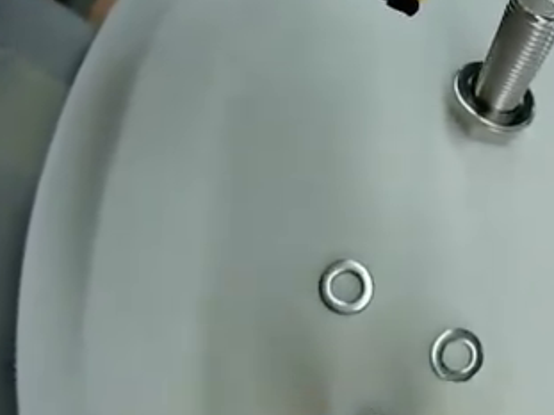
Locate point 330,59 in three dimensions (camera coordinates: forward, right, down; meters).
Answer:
(0.172, 0.023, -0.072)

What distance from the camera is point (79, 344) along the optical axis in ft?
0.474

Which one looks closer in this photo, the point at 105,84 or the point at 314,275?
the point at 314,275

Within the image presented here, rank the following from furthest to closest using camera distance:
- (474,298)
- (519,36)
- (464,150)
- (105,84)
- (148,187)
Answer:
(105,84) → (148,187) → (464,150) → (474,298) → (519,36)

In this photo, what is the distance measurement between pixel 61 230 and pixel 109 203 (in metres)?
0.033

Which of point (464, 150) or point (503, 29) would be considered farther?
point (464, 150)

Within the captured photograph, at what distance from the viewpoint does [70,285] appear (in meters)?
0.156

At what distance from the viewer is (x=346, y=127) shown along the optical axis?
155mm

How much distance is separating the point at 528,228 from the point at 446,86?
75 mm

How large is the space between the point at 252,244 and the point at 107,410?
0.307 feet

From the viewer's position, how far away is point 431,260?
4.98 inches

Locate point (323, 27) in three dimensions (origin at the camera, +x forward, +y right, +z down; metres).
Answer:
(0.183, 0.020, -0.096)

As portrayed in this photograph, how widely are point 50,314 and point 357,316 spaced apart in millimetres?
142

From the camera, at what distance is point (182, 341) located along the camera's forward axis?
0.135 metres

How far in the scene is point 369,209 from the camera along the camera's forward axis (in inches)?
5.47

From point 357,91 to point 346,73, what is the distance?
0.012 m

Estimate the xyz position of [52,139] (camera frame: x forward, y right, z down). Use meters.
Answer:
(0.200, -0.138, -0.046)

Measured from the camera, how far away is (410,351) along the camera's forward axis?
116mm

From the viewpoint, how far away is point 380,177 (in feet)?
0.470

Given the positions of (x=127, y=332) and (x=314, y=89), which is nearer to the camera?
(x=127, y=332)

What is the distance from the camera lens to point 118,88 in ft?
0.652

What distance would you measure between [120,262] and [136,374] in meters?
0.048

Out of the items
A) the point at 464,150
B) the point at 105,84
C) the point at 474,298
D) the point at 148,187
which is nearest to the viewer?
the point at 474,298
